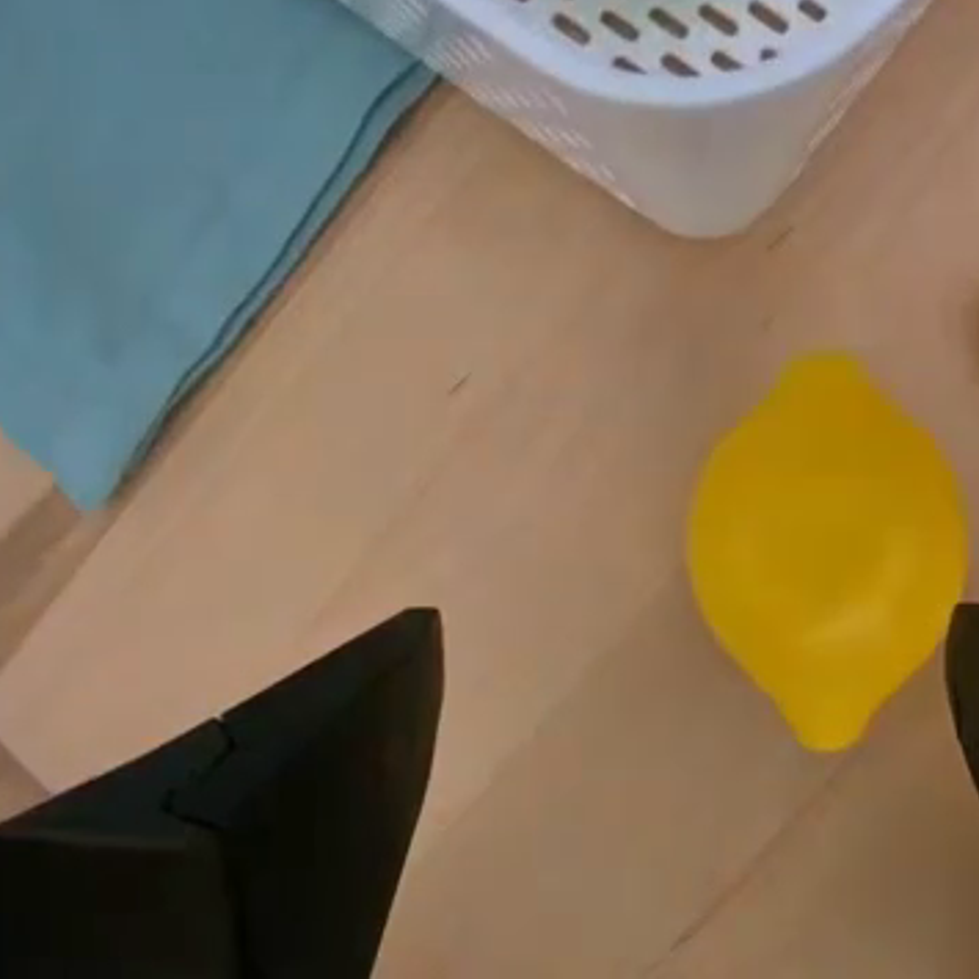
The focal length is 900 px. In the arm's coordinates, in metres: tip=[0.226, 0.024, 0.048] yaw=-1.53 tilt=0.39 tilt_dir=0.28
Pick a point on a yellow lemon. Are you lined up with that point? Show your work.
Yellow lemon: pixel (823, 528)
Where the gripper would land: (676, 604)
Error right in the picture ~ 0.022 m
Error up in the picture ~ 0.014 m
Picture right, in the arm's axes = (cos(yaw), sin(yaw)) = (cos(-1.53), sin(-1.53)) = (0.041, -0.999)
Picture up, in the arm's axes = (-sin(yaw), cos(yaw)) = (0.999, 0.041)
Move = error right * picture right + error up * picture up = 0.022 * (0.041, -0.999) + 0.014 * (0.999, 0.041) = (0.015, -0.021) m
Target = tip + move = (0.226, 0.024) + (0.015, -0.021) = (0.241, 0.003) m
Length of the move = sqrt(0.015**2 + (-0.021)**2) = 0.026 m
Lined up (within 0.02 m)? 0.026 >= 0.02, so no
